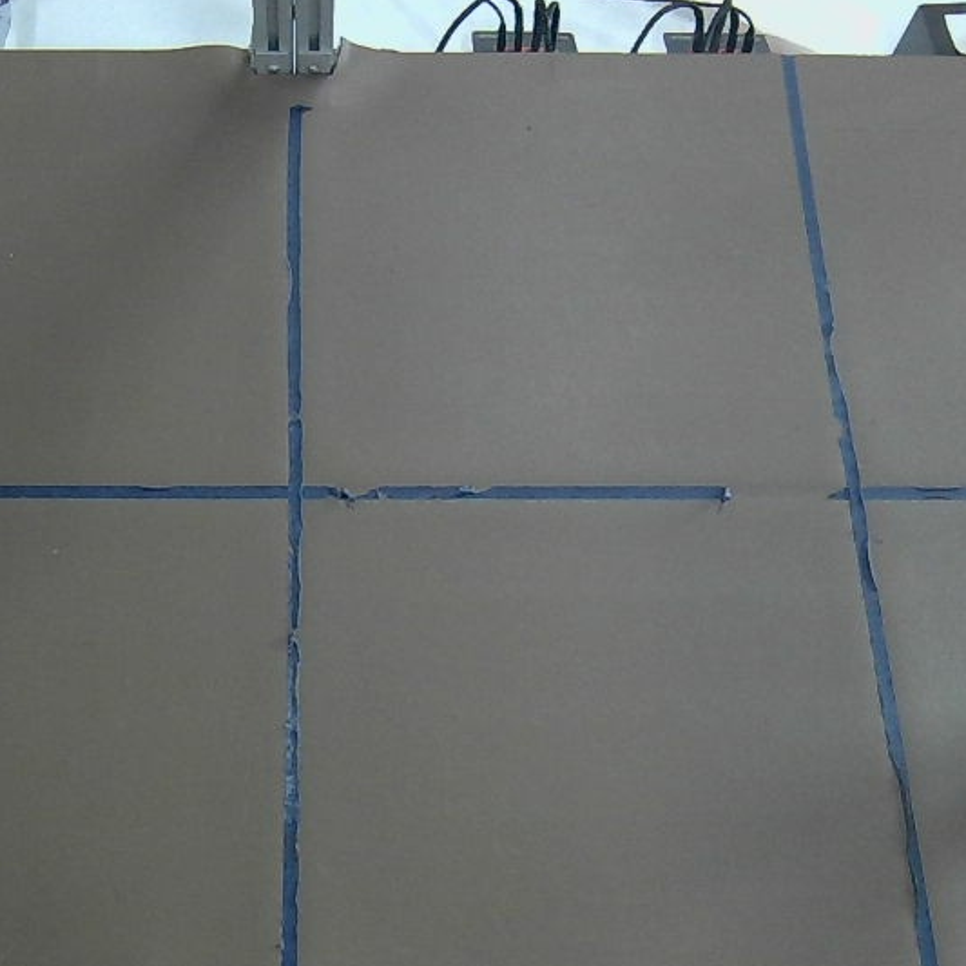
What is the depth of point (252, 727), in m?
0.83
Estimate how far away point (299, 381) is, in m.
0.93
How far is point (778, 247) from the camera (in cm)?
97.7
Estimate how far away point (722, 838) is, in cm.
81.7
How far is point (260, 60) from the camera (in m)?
1.02
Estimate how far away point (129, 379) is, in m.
0.93
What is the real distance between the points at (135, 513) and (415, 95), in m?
0.43
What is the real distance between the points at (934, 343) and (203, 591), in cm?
57.6
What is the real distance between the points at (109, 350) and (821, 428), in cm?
52.7
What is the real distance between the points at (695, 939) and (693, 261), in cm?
51.6
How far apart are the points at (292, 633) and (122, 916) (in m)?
0.22
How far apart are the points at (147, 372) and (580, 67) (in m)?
0.45
